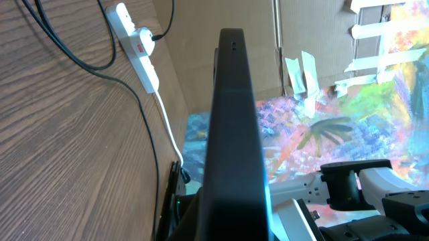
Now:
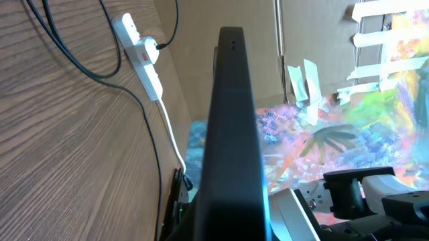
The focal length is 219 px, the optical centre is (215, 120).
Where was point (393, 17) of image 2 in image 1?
[392, 8]
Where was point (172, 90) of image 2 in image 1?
[169, 83]
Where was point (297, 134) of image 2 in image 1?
[294, 127]
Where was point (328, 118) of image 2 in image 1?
[325, 110]
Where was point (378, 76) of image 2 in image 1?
[375, 68]
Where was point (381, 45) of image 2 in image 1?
[379, 36]
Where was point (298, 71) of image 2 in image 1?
[296, 63]
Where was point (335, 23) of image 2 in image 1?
[333, 14]
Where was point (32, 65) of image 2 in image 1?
[22, 55]
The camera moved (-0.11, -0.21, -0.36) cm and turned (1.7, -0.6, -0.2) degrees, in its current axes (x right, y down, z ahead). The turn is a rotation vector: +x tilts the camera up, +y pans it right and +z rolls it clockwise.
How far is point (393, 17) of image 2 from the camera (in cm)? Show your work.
Same point in image 1: (392, 8)
Lens distortion: small
Corrected for the turn = (392, 8) rotated by (-1.7, 0.6, 0.2) degrees = (394, 16)
Parallax in x = 394 − 393 = 1 px, too small to triangulate
Depth ≈ 82.8 cm
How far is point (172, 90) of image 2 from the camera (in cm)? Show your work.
Same point in image 1: (169, 83)
Lens distortion: small
Corrected for the turn = (169, 83) rotated by (-1.7, 0.6, 0.2) degrees = (172, 90)
Parallax in x = 172 − 172 = 0 px, too small to triangulate
Depth ≈ 78.9 cm
